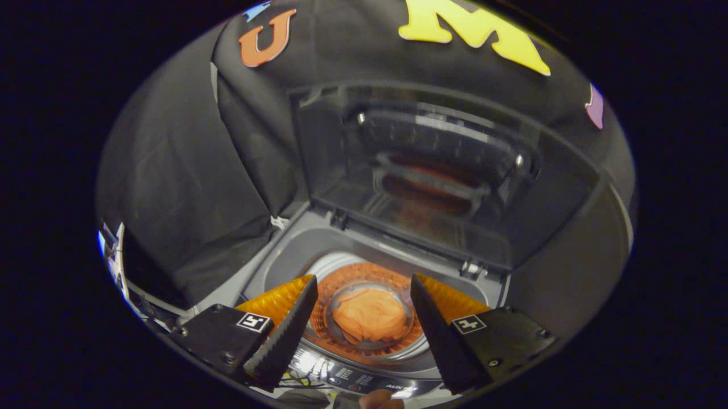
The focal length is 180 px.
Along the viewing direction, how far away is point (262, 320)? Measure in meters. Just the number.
0.063
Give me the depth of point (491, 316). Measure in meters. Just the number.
0.062
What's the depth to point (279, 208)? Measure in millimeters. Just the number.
1054
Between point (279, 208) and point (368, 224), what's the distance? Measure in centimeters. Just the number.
96.1
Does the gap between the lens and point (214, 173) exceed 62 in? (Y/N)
N
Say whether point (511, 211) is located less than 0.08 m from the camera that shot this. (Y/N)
N
